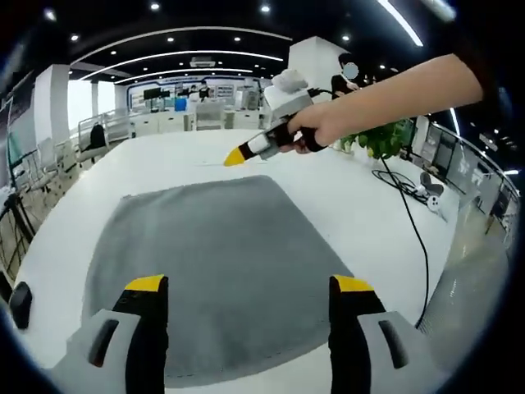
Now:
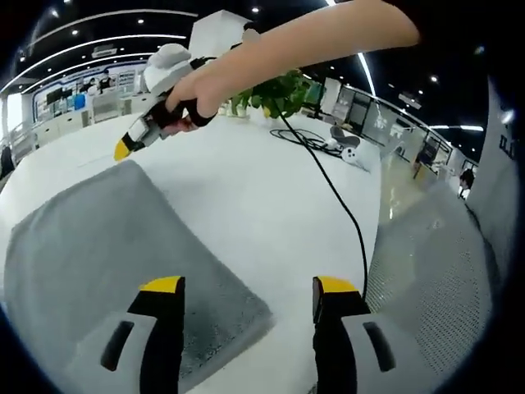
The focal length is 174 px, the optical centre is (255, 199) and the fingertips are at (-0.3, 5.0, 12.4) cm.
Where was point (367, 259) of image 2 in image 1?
[429, 294]
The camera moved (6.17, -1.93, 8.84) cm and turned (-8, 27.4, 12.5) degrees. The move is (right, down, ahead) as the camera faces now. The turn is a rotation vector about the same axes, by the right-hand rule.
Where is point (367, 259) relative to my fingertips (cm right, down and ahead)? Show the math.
Same point in image 1: (429, 294)
Lens distortion: too large to triangulate
Depth ≈ 21.0 cm
Right of the camera ≈ 16.8 cm
Down from the camera ≈ 9.1 cm
From the fingertips = (right, down, depth) − fingertips = (16.8, 9.1, 21.0) − (-0.3, 5.0, 12.4) = (17.1, 4.1, 8.6) cm
Would closing now pinch that exact spot? no
